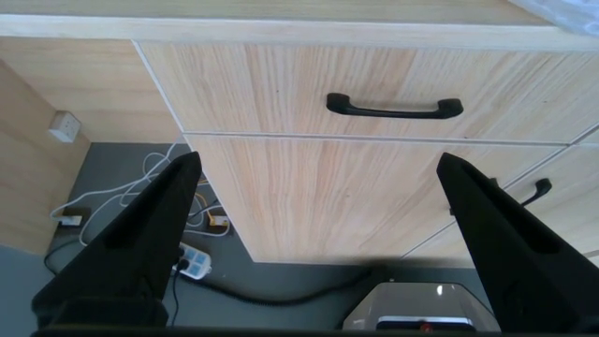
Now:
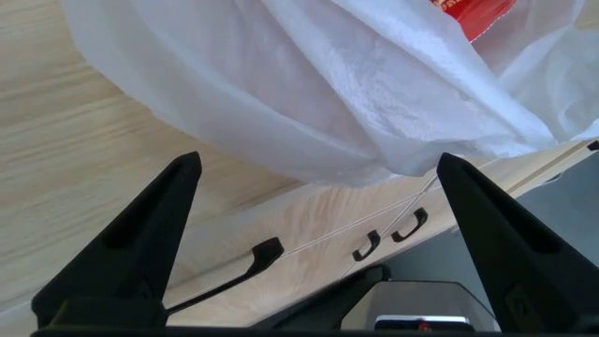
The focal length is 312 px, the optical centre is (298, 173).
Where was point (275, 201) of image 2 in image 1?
[519, 32]
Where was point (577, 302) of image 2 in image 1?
on the gripper
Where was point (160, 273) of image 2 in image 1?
on the gripper
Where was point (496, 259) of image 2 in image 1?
on the gripper
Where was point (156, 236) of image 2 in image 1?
on the gripper
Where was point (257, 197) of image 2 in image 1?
[514, 19]
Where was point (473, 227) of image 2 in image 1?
on the gripper
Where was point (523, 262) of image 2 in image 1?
on the gripper
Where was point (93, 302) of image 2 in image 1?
on the gripper
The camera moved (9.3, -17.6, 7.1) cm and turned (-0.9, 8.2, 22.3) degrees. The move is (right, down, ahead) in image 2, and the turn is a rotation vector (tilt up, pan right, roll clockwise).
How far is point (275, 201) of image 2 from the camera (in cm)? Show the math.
Match in image 1: (519, 32)
Lens distortion: small
Corrected for the turn = (519, 32) rotated by (0.9, -8.2, -22.3) degrees = (396, -24)
Disparity in y = -24 - 201 = -225 px
Pixels from centre = -24 - 173 = -197 px
Depth = (focal length * move down - pixels from centre * move ahead) / disparity = (312 * (-17.6) - (-197) * 7.1) / (-225) = (-5491.2 - (-1398.7)) / (-225) = -4092.5 / (-225) = 18.2 cm
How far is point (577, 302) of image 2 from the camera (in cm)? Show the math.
Match in image 1: it moves with the camera, so can't triangulate
Estimated depth: about 6.7 cm
